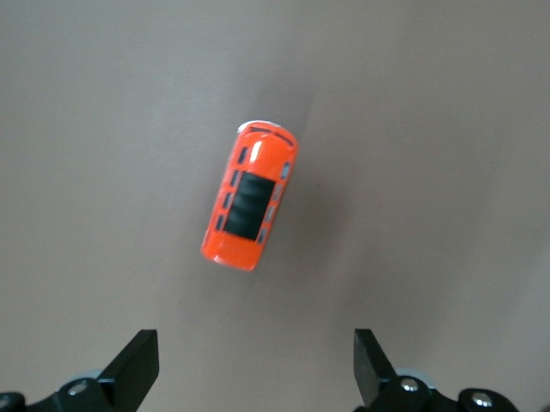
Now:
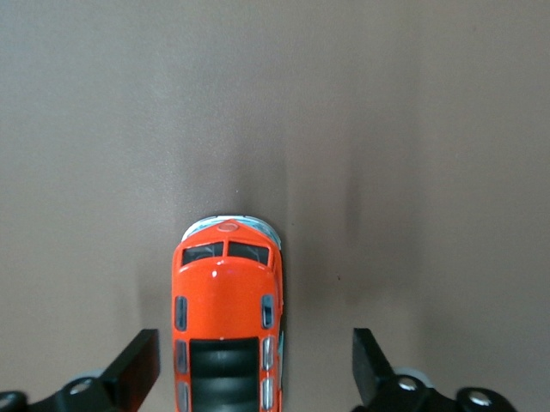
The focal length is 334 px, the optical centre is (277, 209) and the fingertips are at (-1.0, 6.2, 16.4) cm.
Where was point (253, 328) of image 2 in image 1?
[275, 175]
